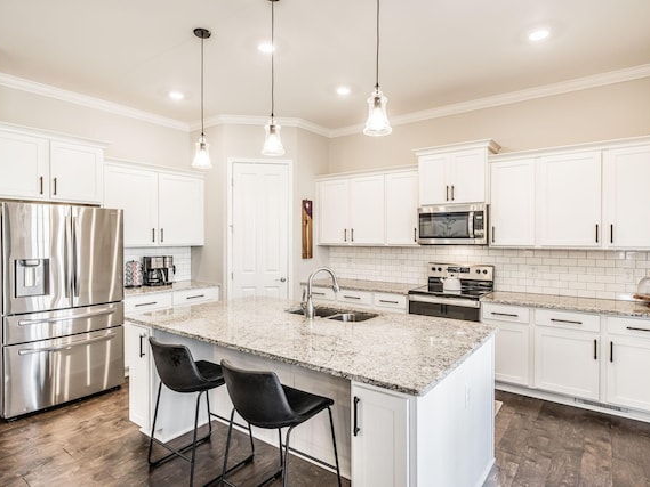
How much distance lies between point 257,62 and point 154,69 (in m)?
0.95

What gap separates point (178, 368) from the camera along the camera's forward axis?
2298 mm

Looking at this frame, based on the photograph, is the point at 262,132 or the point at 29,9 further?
the point at 262,132

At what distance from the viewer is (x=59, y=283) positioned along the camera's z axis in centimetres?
344

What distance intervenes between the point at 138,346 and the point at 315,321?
129 cm

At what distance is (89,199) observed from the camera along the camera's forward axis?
3.95 metres

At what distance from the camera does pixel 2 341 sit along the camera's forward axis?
320cm

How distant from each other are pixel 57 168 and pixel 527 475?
4.40 m

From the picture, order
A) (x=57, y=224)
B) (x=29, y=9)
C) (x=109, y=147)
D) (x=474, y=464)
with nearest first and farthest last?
(x=474, y=464)
(x=29, y=9)
(x=57, y=224)
(x=109, y=147)

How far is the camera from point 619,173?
3257 mm

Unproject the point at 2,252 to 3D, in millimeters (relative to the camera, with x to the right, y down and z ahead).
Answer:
(-2477, 71, 3159)

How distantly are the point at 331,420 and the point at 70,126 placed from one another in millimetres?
4036

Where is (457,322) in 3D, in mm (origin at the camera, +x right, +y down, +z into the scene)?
(883, 525, 2638)

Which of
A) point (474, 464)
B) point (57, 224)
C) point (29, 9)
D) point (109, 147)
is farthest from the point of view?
point (109, 147)

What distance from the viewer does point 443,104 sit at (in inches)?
174

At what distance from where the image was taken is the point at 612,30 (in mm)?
2811

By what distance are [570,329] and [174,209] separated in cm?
427

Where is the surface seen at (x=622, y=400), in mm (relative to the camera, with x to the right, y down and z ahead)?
(2330, 1236, 3069)

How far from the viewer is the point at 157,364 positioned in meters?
2.42

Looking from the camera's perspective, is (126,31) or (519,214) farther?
(519,214)

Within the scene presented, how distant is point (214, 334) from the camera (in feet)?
7.69

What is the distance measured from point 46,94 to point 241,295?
2.86 metres
